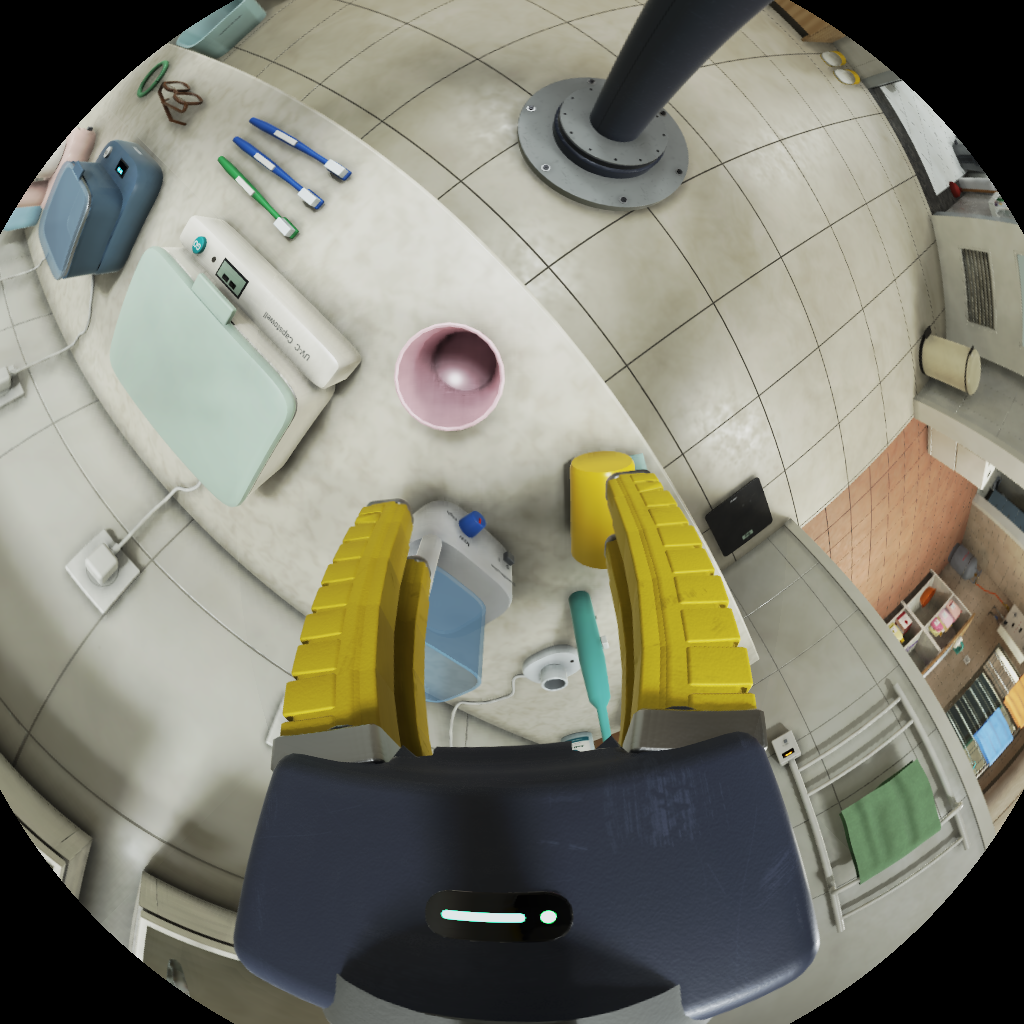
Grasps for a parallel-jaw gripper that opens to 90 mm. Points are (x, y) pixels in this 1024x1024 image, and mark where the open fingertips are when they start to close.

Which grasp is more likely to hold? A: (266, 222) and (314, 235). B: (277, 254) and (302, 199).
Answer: A

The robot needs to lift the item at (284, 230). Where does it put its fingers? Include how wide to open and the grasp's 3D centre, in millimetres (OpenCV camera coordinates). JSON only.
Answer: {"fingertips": [[278, 240], [300, 215]], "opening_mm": 32, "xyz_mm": [-209, -267, 204]}

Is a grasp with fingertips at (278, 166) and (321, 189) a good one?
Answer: No

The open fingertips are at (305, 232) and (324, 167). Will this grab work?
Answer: No

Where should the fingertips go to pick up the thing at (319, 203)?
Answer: [[302, 211], [326, 186]]

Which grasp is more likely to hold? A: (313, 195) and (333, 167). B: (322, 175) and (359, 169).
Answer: B

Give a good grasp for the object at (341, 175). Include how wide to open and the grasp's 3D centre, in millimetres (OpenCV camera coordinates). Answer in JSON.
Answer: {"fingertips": [[329, 186], [351, 159]], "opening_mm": 33, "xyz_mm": [-155, -306, 182]}

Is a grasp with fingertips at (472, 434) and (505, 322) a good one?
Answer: Yes

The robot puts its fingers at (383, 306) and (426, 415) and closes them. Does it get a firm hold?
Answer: No

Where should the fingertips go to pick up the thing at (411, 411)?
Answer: [[411, 328], [497, 414]]

